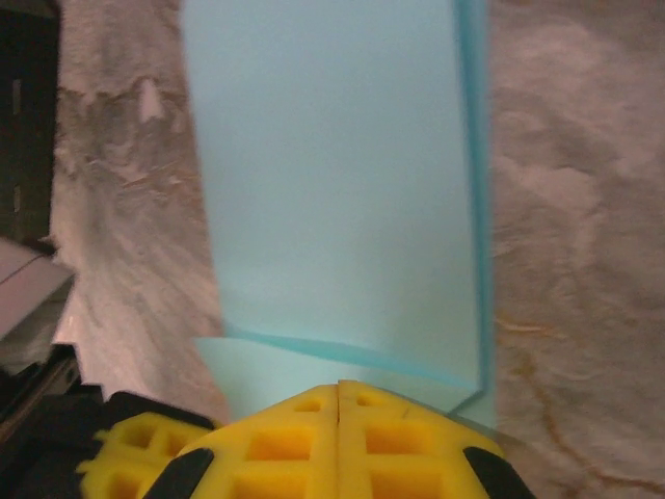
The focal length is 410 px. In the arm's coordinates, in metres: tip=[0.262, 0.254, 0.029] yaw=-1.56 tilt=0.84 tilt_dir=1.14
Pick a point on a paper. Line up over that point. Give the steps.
Paper: pixel (333, 177)
Spot straight below the gripper: (378, 383)
Gap right in the picture ≈ -0.013 m
Gap up in the picture ≈ 0.053 m
Picture right, in the arm's axes = (cos(yaw), sin(yaw)) = (cos(-1.56), sin(-1.56)) = (0.011, -1.000)
Picture up, in the arm's axes = (-sin(yaw), cos(yaw)) = (1.000, 0.011)
Move = gap right · picture right + gap up · picture up = -0.013 · (0.011, -1.000) + 0.053 · (1.000, 0.011) = (0.053, 0.014) m
New position = tip + move = (0.262, 0.254) + (0.053, 0.014) = (0.315, 0.268) m
Length of the move = √(0.053² + 0.014²) = 0.055 m
Lined up to begin with (within 0.02 m)? 0.055 ≥ 0.02, so no
